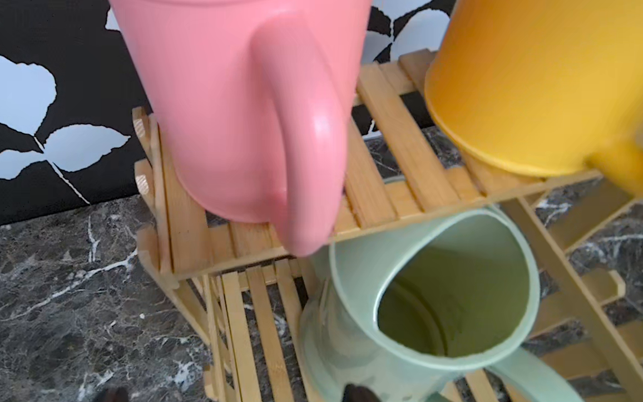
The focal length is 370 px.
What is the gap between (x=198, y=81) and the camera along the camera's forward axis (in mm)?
109

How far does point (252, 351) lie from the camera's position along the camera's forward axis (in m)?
0.407

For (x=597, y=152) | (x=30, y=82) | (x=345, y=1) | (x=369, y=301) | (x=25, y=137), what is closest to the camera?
(x=345, y=1)

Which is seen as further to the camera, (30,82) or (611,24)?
(30,82)

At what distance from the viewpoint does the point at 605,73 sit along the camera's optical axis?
0.530 feet

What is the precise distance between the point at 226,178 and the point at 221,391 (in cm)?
19.2

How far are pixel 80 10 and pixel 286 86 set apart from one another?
32.8 centimetres

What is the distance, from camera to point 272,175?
0.148 meters

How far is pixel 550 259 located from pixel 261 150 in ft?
0.954

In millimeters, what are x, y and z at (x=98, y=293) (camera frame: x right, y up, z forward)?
(-286, -113, 432)

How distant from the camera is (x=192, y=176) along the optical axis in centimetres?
16.3

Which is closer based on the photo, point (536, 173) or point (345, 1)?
point (345, 1)

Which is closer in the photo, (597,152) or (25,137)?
(597,152)

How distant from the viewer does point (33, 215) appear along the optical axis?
477 millimetres

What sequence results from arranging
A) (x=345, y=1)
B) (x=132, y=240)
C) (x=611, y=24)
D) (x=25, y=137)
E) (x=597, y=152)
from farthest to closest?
1. (x=132, y=240)
2. (x=25, y=137)
3. (x=597, y=152)
4. (x=611, y=24)
5. (x=345, y=1)

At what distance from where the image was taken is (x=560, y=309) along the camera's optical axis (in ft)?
1.170

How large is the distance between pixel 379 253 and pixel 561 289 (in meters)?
0.191

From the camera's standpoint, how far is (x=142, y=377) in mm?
393

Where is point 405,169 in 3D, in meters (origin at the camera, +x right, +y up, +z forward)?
(0.041, 0.016, 0.213)

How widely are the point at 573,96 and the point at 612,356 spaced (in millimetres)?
226

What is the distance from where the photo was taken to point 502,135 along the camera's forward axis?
0.194 m

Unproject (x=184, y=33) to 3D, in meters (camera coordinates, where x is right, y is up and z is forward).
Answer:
(-0.037, 0.043, 0.096)

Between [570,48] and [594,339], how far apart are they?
0.800ft
